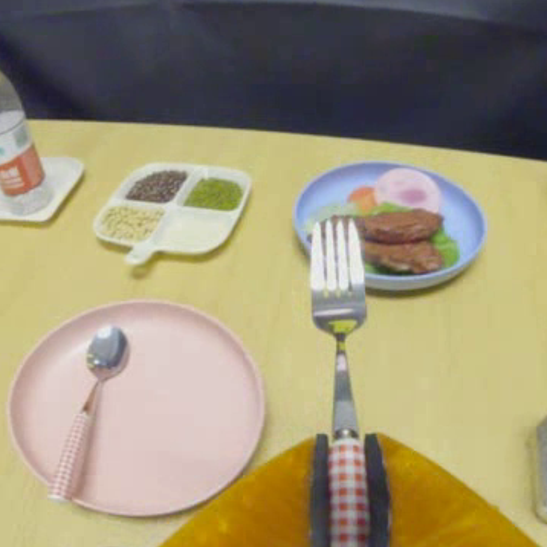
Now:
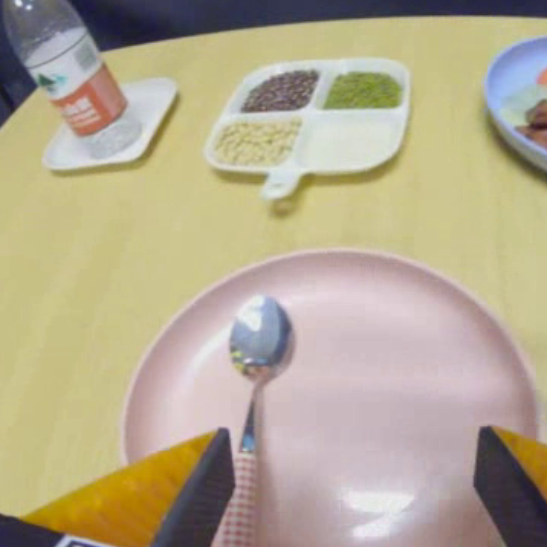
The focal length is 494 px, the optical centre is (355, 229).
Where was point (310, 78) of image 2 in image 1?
[180, 179]
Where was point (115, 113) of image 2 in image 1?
[35, 182]
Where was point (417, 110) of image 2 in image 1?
[247, 214]
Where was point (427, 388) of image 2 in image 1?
[202, 398]
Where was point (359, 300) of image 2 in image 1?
[171, 338]
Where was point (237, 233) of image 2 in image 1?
[106, 285]
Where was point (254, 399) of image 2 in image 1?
[95, 389]
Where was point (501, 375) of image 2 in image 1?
[249, 394]
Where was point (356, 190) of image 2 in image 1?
[191, 266]
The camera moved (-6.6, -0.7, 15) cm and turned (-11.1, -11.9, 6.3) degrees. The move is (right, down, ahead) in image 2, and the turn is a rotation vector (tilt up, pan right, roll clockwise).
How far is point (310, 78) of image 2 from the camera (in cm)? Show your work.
In image 1: (180, 179)
Lens distortion: too large to triangulate
Depth ≈ 44.5 cm
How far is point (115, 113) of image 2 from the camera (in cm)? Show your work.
In image 1: (35, 182)
Lens distortion: too large to triangulate
Depth ≈ 40.6 cm
